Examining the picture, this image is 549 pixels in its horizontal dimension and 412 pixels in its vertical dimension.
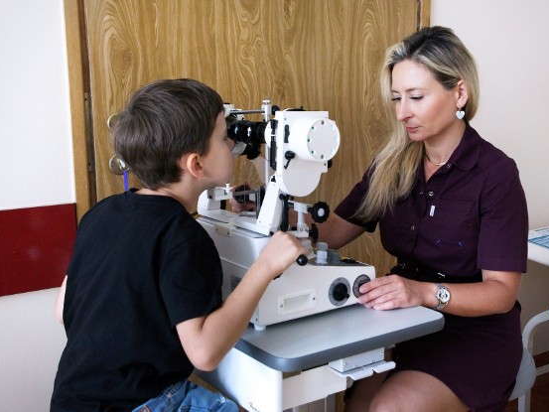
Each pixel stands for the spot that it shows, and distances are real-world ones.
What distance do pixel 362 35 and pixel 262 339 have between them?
4.62 ft

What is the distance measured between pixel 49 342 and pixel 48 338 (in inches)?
0.5

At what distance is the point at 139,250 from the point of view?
1124 millimetres

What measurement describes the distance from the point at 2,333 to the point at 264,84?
109cm

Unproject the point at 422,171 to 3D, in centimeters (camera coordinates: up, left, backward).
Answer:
(10, -42, -176)

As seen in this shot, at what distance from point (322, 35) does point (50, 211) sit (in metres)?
1.09

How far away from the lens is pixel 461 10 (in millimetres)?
2554

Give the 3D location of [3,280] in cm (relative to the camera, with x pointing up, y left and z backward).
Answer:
(-20, 73, -170)

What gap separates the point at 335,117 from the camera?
2.26 meters

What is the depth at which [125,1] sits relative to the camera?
5.82 feet

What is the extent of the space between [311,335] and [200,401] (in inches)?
10.0

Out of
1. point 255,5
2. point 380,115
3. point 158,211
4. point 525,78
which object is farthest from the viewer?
point 525,78

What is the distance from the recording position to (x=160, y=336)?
1.13 meters

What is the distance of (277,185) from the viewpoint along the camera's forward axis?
51.2 inches

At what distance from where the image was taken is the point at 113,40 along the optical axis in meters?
1.78

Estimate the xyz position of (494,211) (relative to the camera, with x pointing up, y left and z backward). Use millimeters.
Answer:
(-15, -557, -1569)

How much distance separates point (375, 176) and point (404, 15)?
0.88 meters

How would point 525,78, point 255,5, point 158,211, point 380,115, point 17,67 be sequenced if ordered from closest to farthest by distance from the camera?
point 158,211 < point 17,67 < point 255,5 < point 380,115 < point 525,78

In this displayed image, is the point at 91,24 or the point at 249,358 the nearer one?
the point at 249,358

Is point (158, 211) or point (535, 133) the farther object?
point (535, 133)

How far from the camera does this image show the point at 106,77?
5.85 ft

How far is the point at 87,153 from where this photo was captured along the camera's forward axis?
1.80 metres

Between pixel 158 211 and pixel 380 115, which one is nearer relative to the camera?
pixel 158 211
